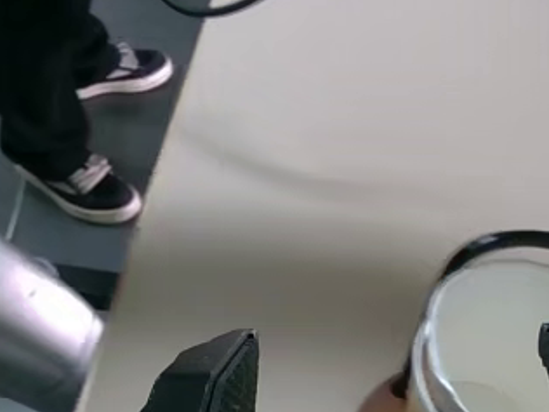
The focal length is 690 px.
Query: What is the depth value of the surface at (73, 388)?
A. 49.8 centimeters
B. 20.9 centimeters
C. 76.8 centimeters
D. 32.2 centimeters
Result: A. 49.8 centimeters
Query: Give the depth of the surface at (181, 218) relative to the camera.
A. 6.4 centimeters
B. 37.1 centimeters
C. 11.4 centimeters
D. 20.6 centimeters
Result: B. 37.1 centimeters
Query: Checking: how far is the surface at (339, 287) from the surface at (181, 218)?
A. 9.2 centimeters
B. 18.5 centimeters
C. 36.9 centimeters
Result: A. 9.2 centimeters
